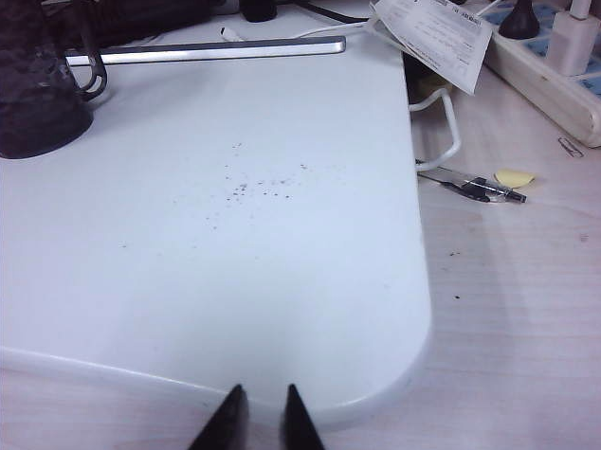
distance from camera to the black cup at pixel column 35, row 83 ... 0.283 metres
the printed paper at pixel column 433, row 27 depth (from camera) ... 0.381 metres
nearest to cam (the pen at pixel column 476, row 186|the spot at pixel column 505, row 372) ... the spot at pixel column 505, row 372
